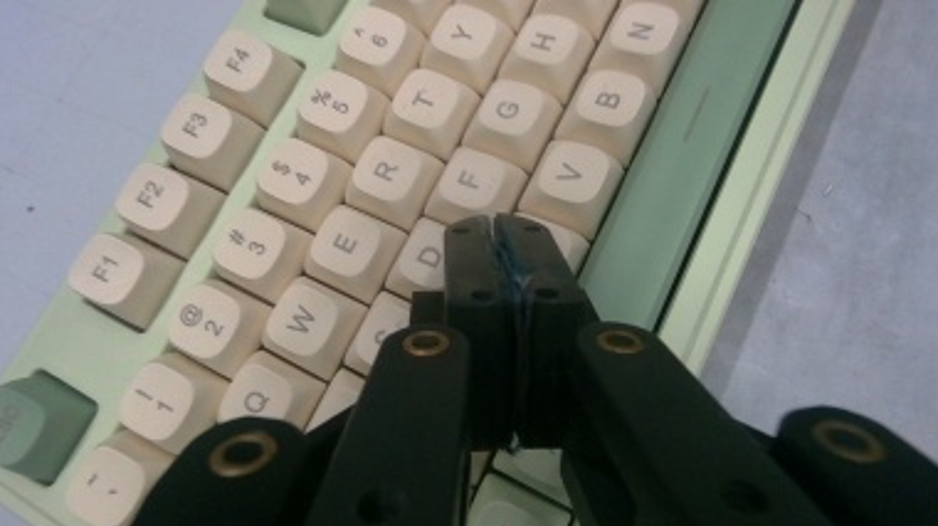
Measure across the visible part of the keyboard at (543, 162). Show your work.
Physical span: about 18.9 cm
Endpoints: (39, 322), (823, 74)
Apparent span = sqrt((823 - 39)^2 + (322 - 74)^2) = 822 px
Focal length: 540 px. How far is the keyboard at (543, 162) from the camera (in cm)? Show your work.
Distance = focal length * physical span / apparent span = 540 * 18.9 / 822 = 12.4 cm
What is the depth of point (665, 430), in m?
0.061
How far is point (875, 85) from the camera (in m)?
0.134
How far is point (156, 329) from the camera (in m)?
0.122
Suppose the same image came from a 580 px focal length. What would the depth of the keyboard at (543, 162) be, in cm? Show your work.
Distance = focal length * physical span / apparent span = 580 * 18.9 / 822 = 13.3 cm
